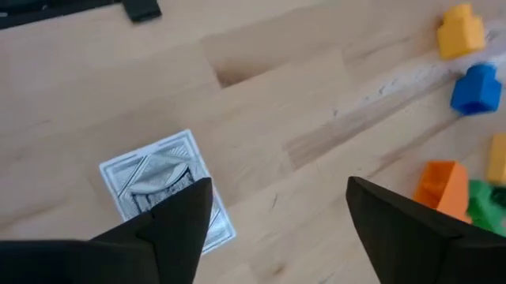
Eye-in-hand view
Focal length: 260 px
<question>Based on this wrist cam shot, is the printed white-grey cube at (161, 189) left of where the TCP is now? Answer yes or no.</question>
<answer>Yes.</answer>
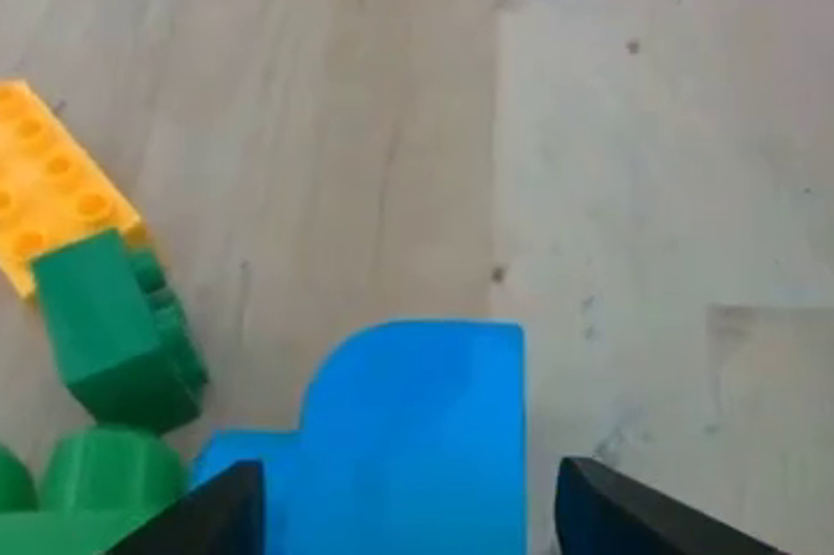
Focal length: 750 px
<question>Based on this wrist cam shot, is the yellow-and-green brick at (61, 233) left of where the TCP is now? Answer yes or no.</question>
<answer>Yes.</answer>
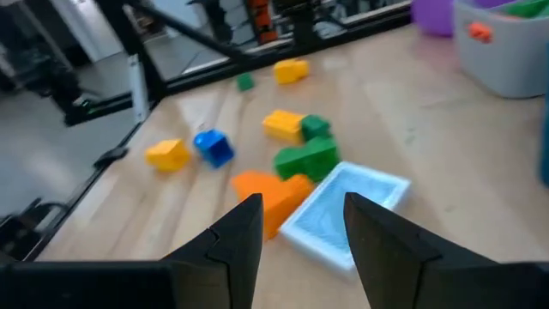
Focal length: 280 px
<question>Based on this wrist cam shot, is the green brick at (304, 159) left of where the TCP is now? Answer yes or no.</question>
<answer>No.</answer>
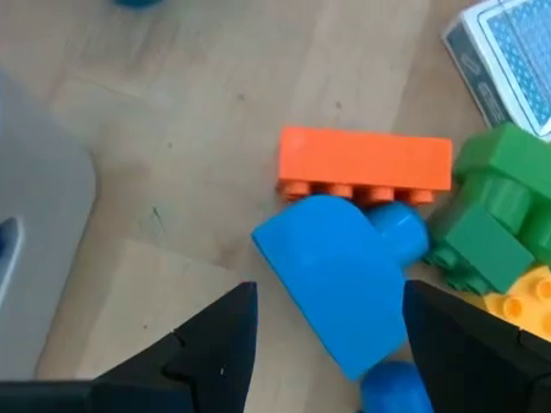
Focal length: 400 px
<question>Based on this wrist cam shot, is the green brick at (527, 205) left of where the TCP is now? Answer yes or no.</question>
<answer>No.</answer>
